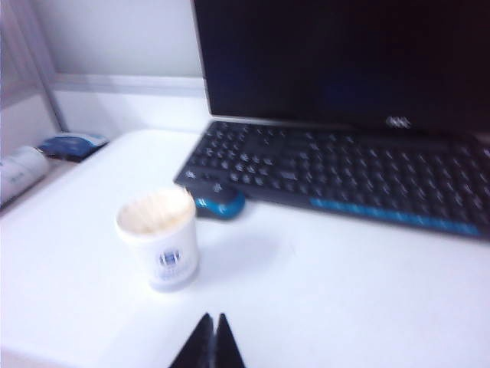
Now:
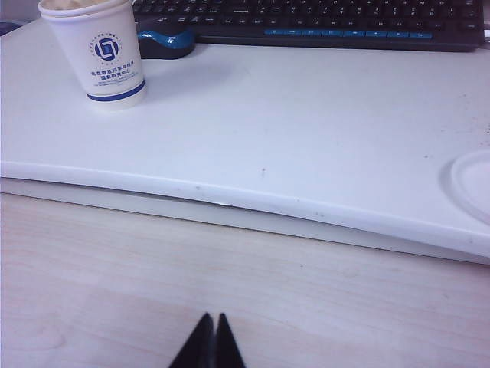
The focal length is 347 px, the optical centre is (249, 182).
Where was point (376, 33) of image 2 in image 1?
[419, 219]
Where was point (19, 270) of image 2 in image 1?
out of view
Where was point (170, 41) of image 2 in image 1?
[222, 209]
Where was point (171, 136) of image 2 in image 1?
hidden
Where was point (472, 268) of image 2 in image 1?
out of view
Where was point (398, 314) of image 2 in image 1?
out of view
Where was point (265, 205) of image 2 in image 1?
out of view
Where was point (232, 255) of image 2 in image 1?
out of view
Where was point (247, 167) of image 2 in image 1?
out of view
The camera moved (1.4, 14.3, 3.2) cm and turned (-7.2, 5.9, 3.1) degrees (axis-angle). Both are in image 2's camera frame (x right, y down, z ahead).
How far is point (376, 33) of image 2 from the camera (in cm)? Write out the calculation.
In image 1: (419, 219)
Lens distortion: small
With the camera's turn undone = (419, 219) rotated by (7.2, -5.9, -3.1) degrees = (377, 167)
Disparity in y = 167 − 33 = 134 px
Pixels from centre = 167 − 182 = -15 px
Depth = (focal length × move down − pixels from centre × move ahead) / disparity = (347 × 14.3 − (-15) × 3.2) / 134 = (4962.1 − (-48)) / 134 = 5010.1 / 134 = 37.4 cm
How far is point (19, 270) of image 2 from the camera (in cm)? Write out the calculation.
In image 1: out of view, so can't triangulate
Depth by eye ≈ 27.6 cm
